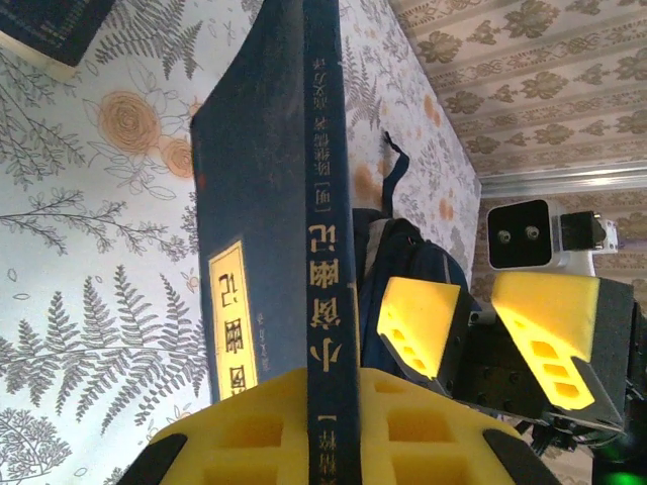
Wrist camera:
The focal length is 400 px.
Input: Report the depth value at the surface at (149, 212). Give it in cm. A rough figure will do. Tell me briefly.
Output: It's roughly 26 cm from the lens.
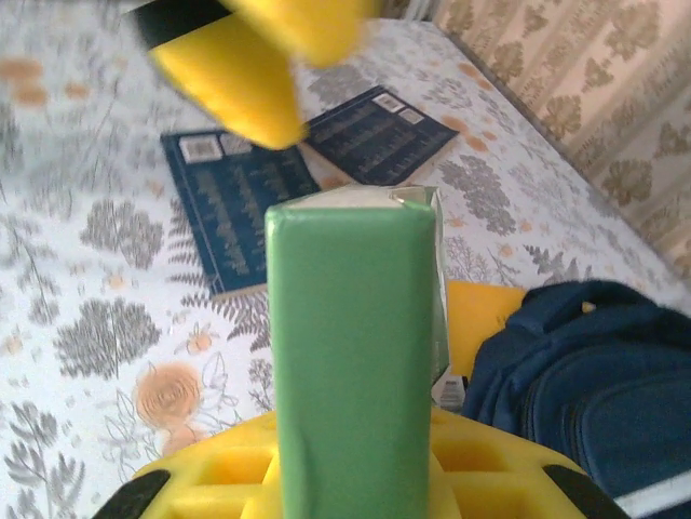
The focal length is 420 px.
Input: Report the depth value at the surface at (63, 34). Give it in cm. A rough figure will do. Tell me briefly.
Output: It's roughly 45 cm from the lens.
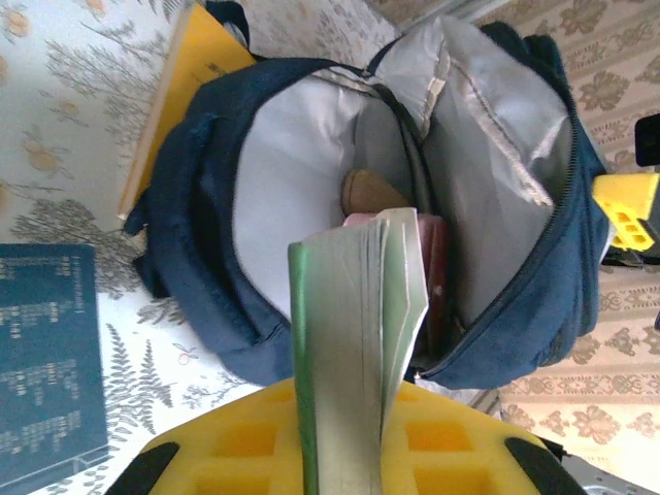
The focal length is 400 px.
Input: Report the depth value at the surface at (534, 304). Give it in cm. A rough figure will do. Tell me briefly.
Output: It's roughly 24 cm from the lens.
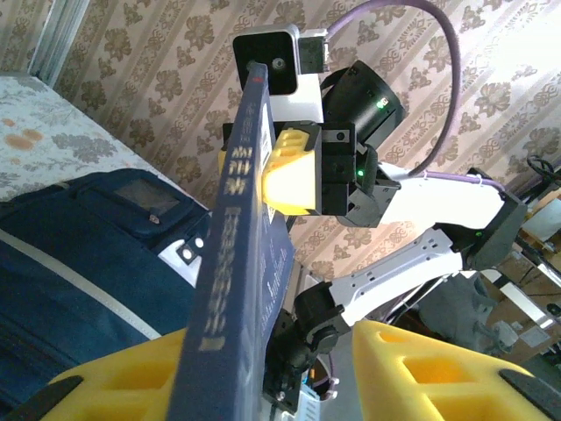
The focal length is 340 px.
Input: Report the depth value at the surface at (500, 231). Give it in cm. A rough figure will do. Tell me briefly.
Output: It's roughly 45 cm from the lens.
